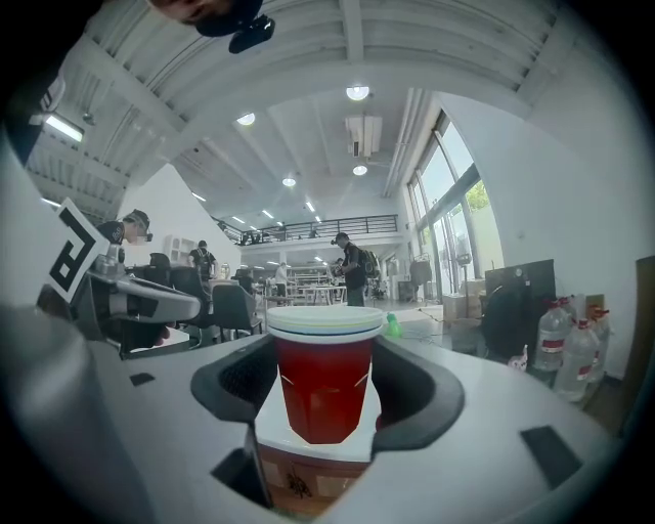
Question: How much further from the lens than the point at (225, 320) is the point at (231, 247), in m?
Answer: 3.85 m

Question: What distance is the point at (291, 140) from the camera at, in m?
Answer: 4.91 m

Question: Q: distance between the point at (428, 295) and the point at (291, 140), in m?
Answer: 7.38 m

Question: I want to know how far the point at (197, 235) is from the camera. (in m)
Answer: 3.48 m

